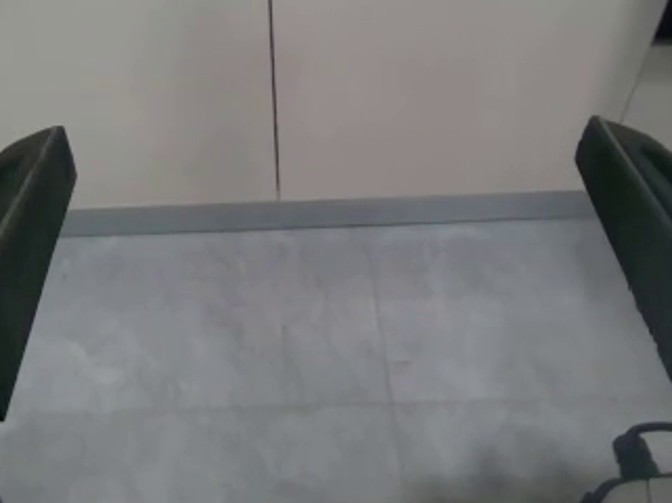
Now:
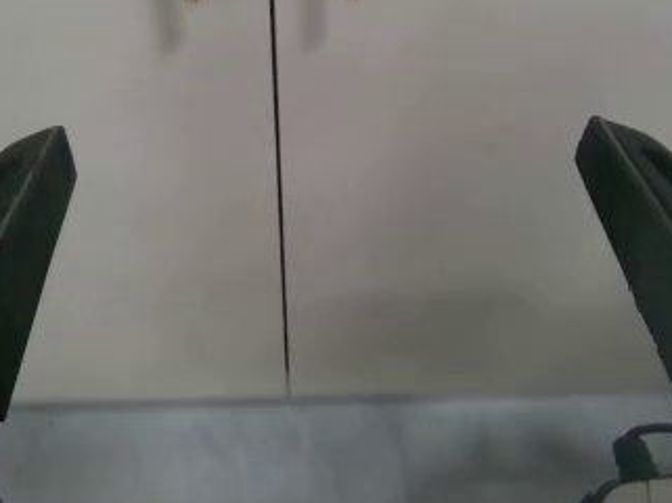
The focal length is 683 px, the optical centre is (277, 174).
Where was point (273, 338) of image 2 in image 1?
[266, 140]
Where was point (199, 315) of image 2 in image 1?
[213, 115]
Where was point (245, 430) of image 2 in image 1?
[246, 245]
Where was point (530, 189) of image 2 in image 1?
[441, 5]
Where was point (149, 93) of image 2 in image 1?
out of view
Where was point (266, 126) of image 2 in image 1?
out of view
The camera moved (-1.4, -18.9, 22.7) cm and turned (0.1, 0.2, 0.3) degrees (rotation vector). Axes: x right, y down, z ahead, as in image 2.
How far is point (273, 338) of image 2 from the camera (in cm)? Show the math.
In image 1: (266, 140)
Lens distortion: small
With the camera's turn undone = (266, 140) rotated by (-0.1, -0.2, -0.3) degrees = (263, 141)
Parallax in y = 141 - 338 = -197 px
Pixels from centre = 141 - 174 = -33 px
Depth = (focal length * move down - pixels from centre * move ahead) / parallax = (683 * (-18.9) - (-33) * 22.7) / (-197) = (-12908.7 - (-749.1)) / (-197) = -12159.6 / (-197) = 61.7 cm
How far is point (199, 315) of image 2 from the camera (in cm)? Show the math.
In image 1: (213, 115)
Lens distortion: small
With the camera's turn undone = (213, 115) rotated by (-0.1, -0.2, -0.3) degrees = (210, 117)
Parallax in y = 117 - 315 = -198 px
Pixels from centre = 117 - 174 = -57 px
Depth = (focal length * move down - pixels from centre * move ahead) / parallax = (683 * (-18.9) - (-57) * 22.7) / (-198) = (-12908.7 - (-1293.9)) / (-198) = -11614.8 / (-198) = 58.7 cm
